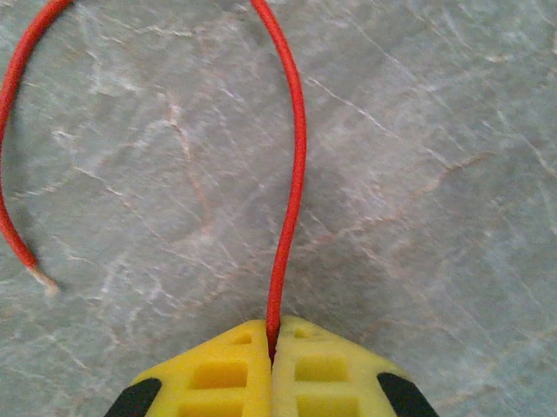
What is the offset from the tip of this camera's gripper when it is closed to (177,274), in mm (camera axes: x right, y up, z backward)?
(-29, 16, -5)

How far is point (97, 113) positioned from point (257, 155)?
49mm

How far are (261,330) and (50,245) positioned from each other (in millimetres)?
68

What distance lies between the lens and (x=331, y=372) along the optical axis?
0.237 feet

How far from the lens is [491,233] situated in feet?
0.309

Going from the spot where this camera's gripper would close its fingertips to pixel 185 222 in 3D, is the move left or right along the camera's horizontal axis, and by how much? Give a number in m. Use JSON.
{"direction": "left", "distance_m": 0.027}

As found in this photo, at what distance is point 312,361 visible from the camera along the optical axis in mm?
71

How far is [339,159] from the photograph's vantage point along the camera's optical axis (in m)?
0.096

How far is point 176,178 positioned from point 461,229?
0.268ft

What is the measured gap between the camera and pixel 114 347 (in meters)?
0.100

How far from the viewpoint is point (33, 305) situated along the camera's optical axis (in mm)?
101

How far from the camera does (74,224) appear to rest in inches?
3.95

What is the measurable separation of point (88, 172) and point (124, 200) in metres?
0.014

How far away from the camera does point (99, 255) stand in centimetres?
10.0

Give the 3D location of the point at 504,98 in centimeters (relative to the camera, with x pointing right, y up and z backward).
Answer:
(6.4, 3.1, -9.4)

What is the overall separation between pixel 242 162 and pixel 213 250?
0.027 metres

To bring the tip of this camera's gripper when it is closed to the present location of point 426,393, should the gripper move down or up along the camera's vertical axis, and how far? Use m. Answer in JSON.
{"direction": "down", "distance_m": 0.017}

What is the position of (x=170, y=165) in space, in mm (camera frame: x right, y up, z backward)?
(-30, 13, -99)

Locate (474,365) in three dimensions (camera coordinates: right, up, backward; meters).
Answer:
(0.056, -0.044, -0.094)

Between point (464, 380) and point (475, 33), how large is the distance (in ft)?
0.317

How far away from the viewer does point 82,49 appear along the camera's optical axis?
100 millimetres

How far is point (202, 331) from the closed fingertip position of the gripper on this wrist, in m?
0.022
